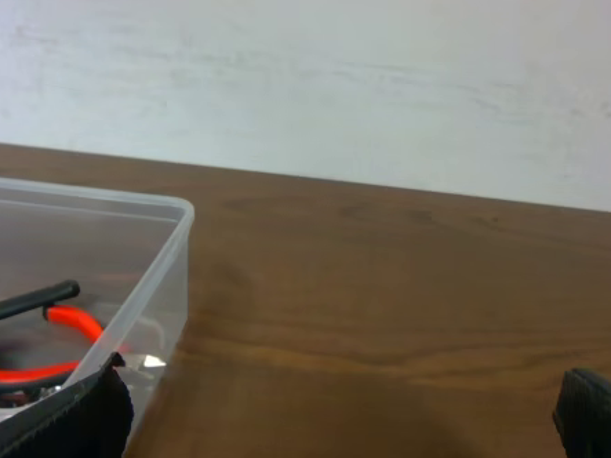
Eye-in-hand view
What's the approach-axis offset to the container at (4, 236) from the fingertips? Use metres. Return JSON.
Answer: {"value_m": 0.227}
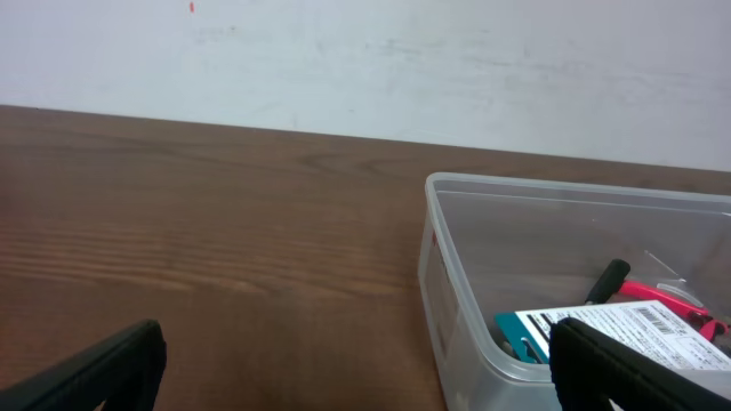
What's the approach-axis offset to the container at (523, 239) from the fingertips? Use metres. Return JSON.
Answer: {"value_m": 0.236}
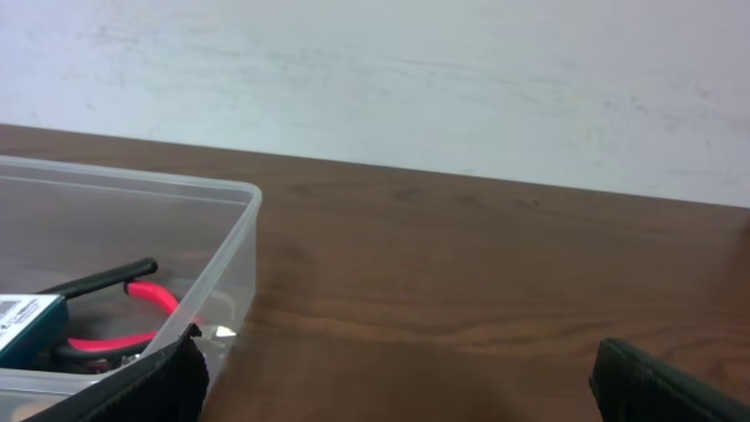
What's the approach-axis offset to the container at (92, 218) from the fingertips? Use metres. Return JSON.
Answer: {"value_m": 0.227}
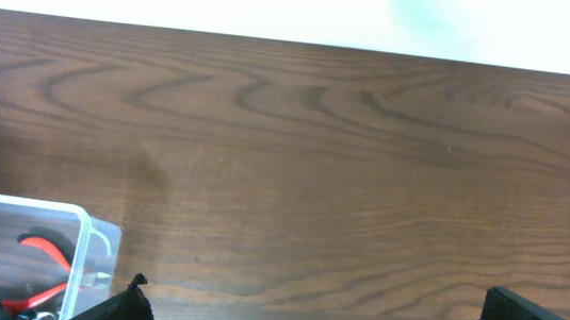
What's the approach-axis offset to the container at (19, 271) from the fingertips? Use metres. Return JSON.
Answer: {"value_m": 0.241}
